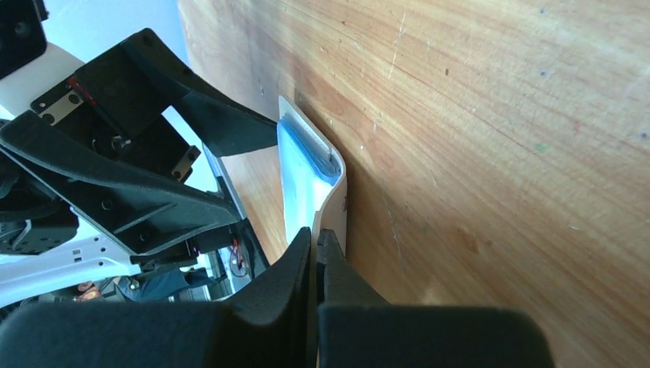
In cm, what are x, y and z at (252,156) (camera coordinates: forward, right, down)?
(37.7, -7.2, -2.8)

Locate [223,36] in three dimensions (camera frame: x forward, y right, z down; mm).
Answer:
(367, -99, -144)

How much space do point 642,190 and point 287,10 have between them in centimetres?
18.0

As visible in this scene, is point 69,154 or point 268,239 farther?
point 268,239

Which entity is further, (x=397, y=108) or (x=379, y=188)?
(x=379, y=188)

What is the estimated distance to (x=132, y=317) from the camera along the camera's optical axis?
1.29 inches

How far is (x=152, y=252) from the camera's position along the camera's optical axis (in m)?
0.240

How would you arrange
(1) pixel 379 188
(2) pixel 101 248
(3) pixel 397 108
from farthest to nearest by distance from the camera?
(2) pixel 101 248
(1) pixel 379 188
(3) pixel 397 108

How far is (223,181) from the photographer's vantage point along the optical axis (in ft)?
2.056

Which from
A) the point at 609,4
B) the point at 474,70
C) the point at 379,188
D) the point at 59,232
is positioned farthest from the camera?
the point at 59,232

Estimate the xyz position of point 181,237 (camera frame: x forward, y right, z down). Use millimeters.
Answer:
(232, -88, 33)

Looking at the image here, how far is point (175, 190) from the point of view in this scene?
20.8cm

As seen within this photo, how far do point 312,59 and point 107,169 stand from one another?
4.93 inches

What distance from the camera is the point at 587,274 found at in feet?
0.258

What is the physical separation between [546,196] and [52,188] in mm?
234

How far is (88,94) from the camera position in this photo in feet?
0.751

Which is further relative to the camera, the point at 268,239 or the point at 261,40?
the point at 268,239

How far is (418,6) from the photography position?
0.107 m

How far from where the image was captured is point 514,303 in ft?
0.330

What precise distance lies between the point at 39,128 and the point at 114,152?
48mm

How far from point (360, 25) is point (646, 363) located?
0.125 meters

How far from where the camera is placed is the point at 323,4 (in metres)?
0.160
